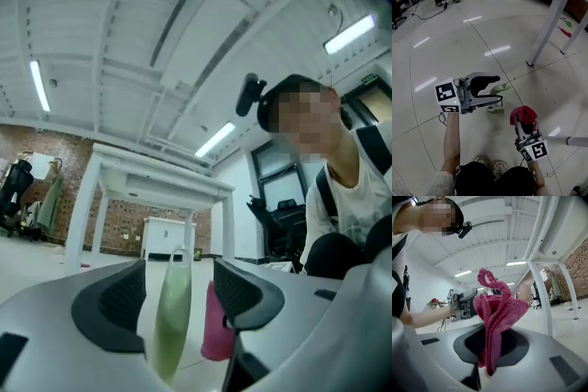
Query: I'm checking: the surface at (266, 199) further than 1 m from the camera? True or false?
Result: True.
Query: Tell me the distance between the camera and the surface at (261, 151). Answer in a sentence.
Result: The distance from the camera to the surface at (261, 151) is 2.99 m.
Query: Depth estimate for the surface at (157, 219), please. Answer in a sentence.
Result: The picture puts the surface at (157, 219) at a depth of 2.21 m.
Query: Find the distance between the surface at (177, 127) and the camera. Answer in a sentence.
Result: In this image, the depth of the surface at (177, 127) is roughly 2.55 m.
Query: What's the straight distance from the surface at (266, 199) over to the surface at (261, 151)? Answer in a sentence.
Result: The segment joining the surface at (266, 199) and the surface at (261, 151) has a length of 1.27 m.
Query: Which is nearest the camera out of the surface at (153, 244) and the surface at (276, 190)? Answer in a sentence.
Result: Between the surface at (276, 190) and the surface at (153, 244), the nearer to the camera turns out to be the surface at (153, 244).
